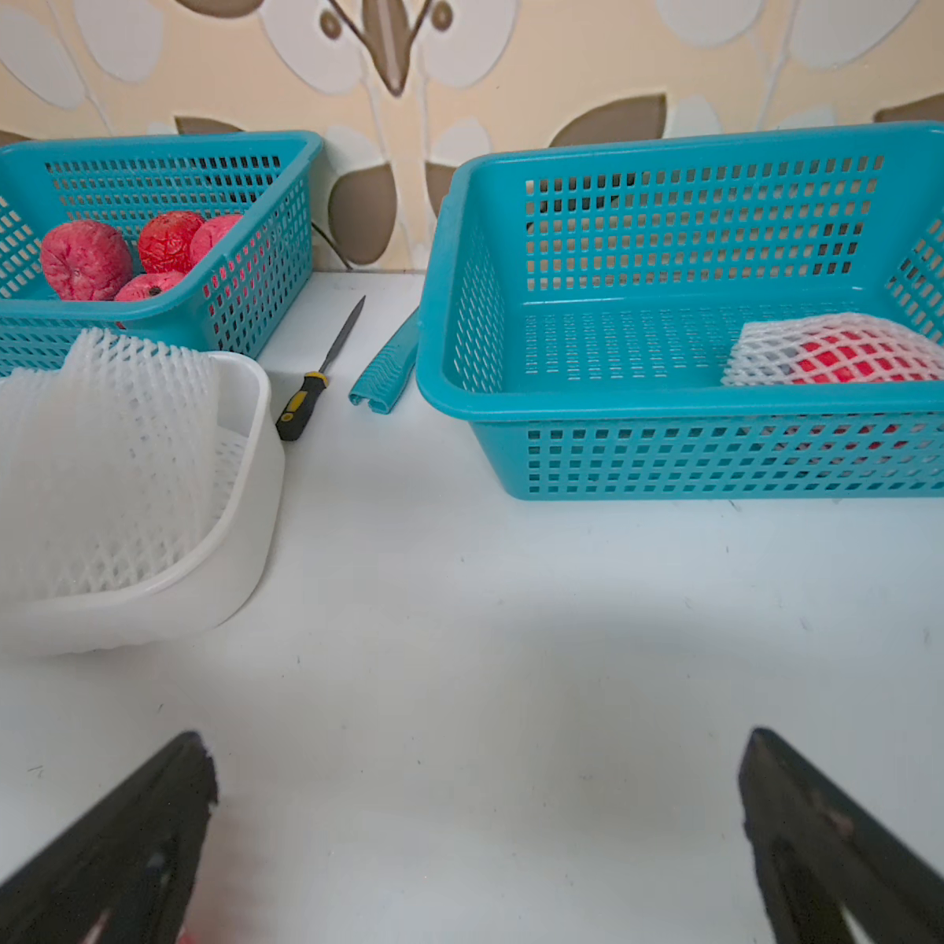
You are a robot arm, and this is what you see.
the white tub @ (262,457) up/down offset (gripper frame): 38 mm down
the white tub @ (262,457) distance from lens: 288 mm
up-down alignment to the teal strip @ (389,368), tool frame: 29 mm down
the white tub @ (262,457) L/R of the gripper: Left
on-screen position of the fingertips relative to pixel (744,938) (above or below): Above
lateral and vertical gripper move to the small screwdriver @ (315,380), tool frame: 117 mm to the left, 38 mm down
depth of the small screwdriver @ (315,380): 398 mm
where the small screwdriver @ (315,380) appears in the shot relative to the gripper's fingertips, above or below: Above
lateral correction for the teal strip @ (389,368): Left
